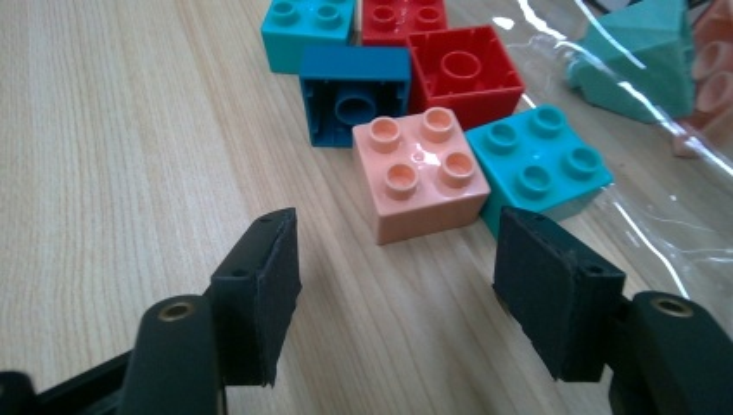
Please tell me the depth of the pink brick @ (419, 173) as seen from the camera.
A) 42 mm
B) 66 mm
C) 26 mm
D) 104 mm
D
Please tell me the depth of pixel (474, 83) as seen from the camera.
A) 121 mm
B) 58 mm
A
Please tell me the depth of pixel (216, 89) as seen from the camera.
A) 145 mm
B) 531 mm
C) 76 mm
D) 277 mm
A
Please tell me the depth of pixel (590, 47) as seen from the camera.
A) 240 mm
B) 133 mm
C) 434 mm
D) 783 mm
B
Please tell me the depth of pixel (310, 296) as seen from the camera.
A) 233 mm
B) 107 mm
B
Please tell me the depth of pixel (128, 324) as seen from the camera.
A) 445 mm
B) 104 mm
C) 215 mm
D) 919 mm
B
